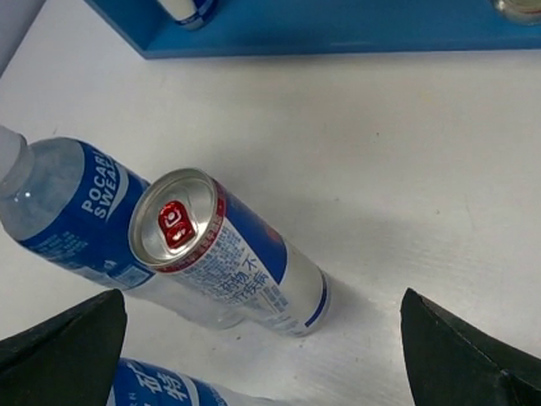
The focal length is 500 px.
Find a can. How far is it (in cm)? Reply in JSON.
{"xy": [193, 233], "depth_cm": 22.6}
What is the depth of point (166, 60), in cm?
53.3
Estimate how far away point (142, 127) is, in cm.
50.6
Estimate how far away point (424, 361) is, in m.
0.122
